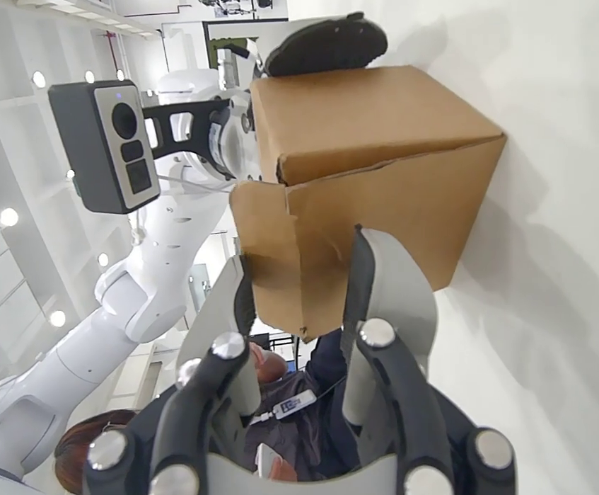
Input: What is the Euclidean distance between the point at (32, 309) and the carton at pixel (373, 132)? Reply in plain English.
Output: Around 560.3 cm, point to point.
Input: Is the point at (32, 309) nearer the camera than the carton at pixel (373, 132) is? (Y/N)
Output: N
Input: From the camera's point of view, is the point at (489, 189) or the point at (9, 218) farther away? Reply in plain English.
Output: The more distant is the point at (9, 218).
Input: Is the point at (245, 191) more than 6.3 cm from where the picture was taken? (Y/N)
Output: Y
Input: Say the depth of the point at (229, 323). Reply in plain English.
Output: The point at (229, 323) sits about 9.5 cm away.
